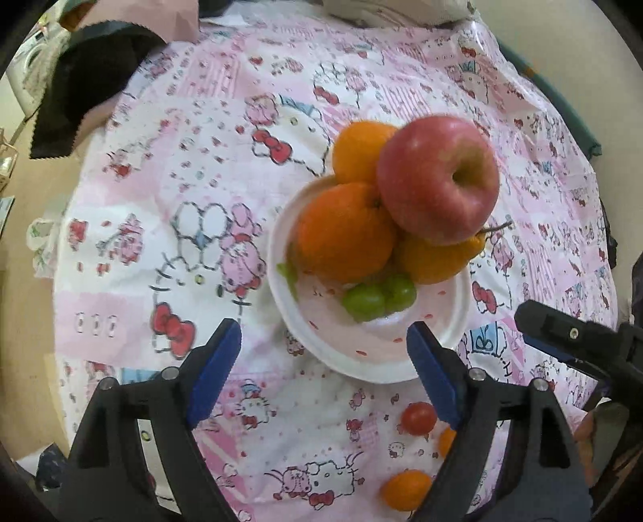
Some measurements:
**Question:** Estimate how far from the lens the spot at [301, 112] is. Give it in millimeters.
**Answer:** 277 millimeters

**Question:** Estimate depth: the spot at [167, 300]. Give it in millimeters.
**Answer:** 166 millimeters

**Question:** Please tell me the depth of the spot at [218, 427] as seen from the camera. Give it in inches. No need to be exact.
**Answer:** 5 inches

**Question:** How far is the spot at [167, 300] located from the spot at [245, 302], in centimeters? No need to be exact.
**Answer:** 7 centimeters

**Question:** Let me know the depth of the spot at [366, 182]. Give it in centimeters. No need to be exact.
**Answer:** 17 centimeters

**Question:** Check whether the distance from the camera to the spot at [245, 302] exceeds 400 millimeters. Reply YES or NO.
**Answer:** NO

